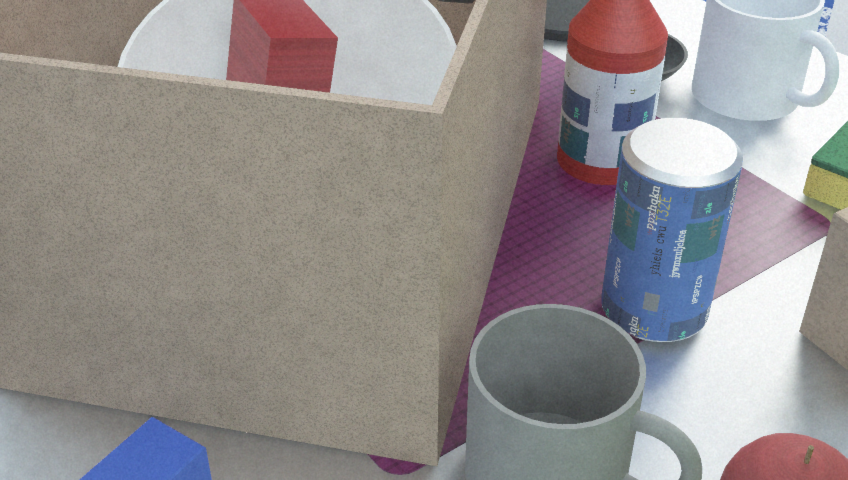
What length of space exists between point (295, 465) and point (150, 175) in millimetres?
180

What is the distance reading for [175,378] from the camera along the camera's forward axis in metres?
0.589

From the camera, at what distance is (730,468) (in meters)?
0.526

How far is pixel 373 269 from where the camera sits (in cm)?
50.9

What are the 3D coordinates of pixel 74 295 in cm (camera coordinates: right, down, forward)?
(-18.0, 2.9, 56.7)

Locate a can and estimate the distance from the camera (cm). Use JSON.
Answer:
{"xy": [669, 227], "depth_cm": 60.2}

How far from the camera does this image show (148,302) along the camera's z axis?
557 millimetres

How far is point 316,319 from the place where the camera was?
1.764 feet

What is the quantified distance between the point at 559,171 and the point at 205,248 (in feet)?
1.135

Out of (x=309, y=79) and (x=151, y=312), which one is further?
(x=309, y=79)

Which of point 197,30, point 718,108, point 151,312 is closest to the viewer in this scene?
point 151,312

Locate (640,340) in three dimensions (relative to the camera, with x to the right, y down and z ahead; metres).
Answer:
(0.130, 0.061, 0.661)

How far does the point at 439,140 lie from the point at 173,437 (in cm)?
20.3

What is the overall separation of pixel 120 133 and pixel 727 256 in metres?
0.412

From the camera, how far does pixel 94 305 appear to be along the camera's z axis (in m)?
0.568

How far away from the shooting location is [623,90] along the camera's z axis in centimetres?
73.8

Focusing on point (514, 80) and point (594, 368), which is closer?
point (594, 368)

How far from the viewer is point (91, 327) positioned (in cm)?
57.9
